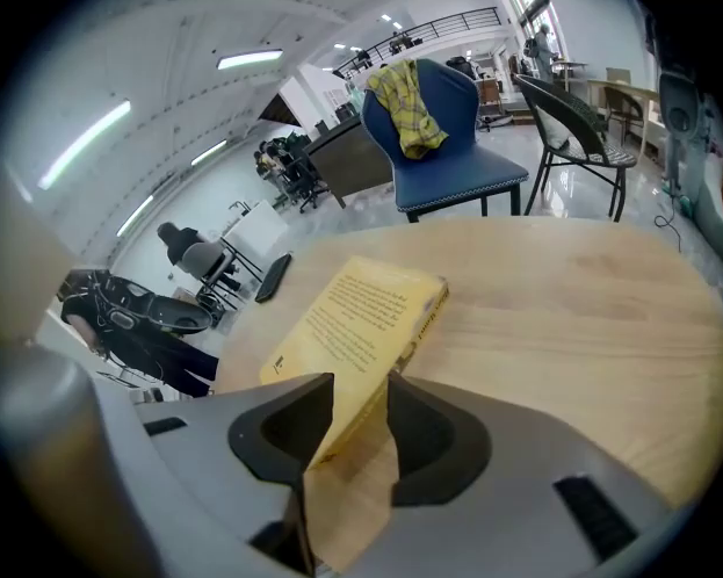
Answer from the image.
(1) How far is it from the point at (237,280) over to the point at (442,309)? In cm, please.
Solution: roughly 298.0 cm
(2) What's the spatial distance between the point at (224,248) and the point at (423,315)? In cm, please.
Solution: roughly 199.7 cm
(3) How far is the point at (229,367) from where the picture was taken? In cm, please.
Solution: roughly 34.3 cm
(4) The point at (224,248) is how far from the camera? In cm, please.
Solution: roughly 149.3 cm
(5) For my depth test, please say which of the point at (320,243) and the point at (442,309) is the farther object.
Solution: the point at (320,243)
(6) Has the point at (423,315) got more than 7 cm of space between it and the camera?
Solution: yes
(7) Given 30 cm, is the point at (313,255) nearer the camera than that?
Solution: no
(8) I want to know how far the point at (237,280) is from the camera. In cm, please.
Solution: roughly 239.4 cm
